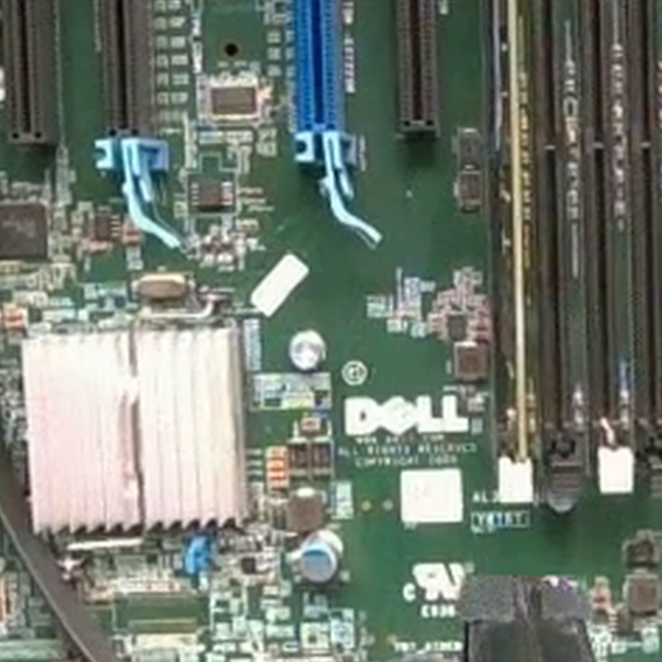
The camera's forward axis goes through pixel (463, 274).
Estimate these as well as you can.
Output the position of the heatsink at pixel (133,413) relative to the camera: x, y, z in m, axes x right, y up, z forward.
(-0.070, -0.030, 0.235)

